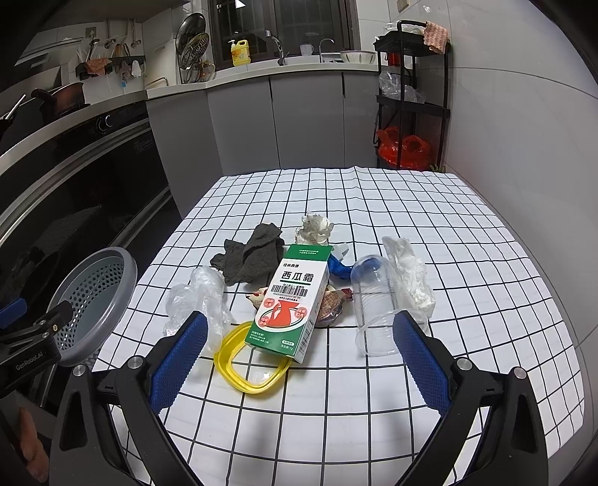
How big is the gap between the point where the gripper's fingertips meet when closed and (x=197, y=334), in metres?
0.06

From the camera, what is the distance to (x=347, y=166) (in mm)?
1159

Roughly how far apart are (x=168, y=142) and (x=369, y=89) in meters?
0.94

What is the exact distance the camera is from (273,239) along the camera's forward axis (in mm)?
291

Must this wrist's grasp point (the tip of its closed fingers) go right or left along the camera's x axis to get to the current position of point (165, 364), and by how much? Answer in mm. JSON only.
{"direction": "left", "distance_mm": 51}

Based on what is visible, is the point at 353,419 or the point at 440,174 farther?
the point at 440,174

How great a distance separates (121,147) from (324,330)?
758 mm

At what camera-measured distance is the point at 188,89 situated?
0.76 meters

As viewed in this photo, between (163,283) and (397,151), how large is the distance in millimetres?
880

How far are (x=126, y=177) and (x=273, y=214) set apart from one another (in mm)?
543

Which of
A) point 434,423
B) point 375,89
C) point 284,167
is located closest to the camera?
point 434,423

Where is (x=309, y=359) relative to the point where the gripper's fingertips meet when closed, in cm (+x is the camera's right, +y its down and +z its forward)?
(0.8, 6.6, 8.1)

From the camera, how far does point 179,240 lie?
0.38 m

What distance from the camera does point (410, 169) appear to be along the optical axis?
2.555 feet

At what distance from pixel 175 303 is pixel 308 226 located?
183mm

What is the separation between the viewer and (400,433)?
14.0 centimetres

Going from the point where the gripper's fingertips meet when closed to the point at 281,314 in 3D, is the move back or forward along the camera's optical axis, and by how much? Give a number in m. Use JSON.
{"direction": "forward", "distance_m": 0.070}

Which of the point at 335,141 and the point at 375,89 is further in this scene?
the point at 335,141

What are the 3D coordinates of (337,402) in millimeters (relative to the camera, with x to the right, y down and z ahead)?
(33, 132, 173)

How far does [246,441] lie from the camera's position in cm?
14.8

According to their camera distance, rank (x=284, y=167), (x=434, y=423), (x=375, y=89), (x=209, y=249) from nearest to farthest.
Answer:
(x=434, y=423) < (x=209, y=249) < (x=375, y=89) < (x=284, y=167)

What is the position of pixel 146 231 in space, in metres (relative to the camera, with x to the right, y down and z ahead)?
(-0.535, -0.080, 0.665)

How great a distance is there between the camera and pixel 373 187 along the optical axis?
0.48 meters

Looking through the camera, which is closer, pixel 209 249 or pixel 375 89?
pixel 209 249

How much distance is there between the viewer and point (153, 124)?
2.001ft

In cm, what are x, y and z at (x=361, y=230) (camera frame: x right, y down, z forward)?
(9.7, -3.9, 35.8)

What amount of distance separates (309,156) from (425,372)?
1.22m
